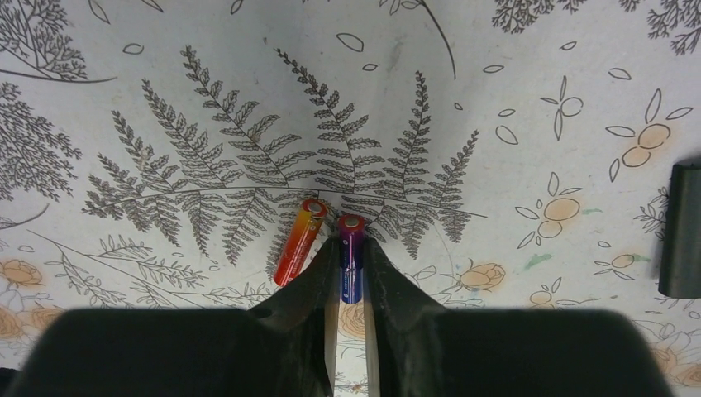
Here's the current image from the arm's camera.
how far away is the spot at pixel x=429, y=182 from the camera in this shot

13.2 centimeters

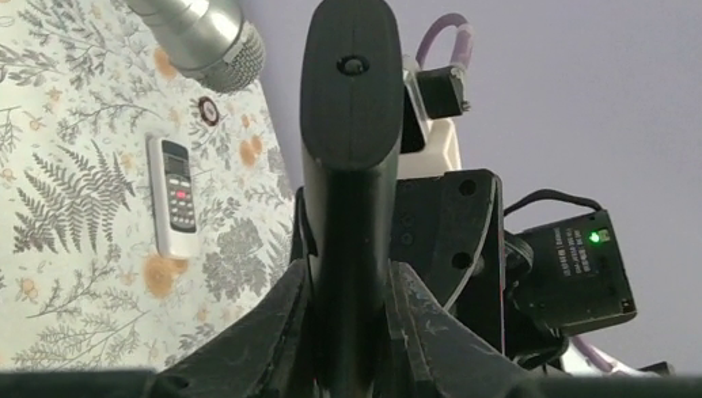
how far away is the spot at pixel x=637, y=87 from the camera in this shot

79.5 centimeters

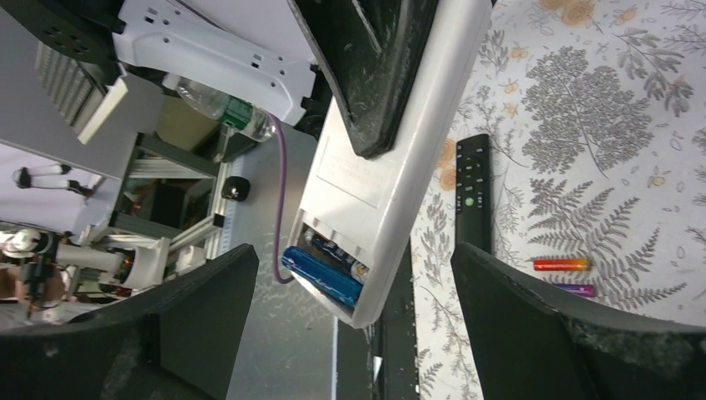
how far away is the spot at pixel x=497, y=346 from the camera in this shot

10.0 centimeters

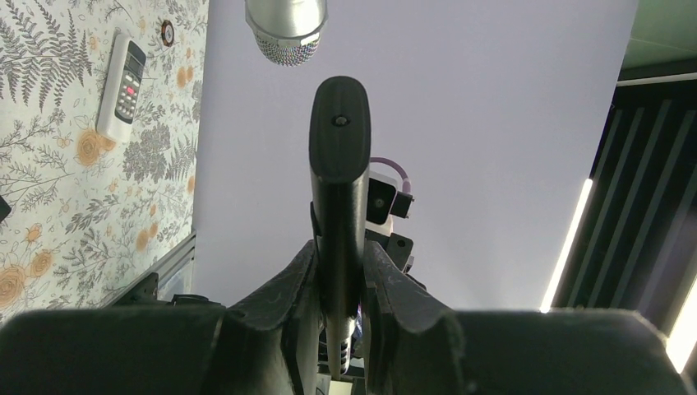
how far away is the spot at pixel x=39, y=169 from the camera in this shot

35.9 centimeters

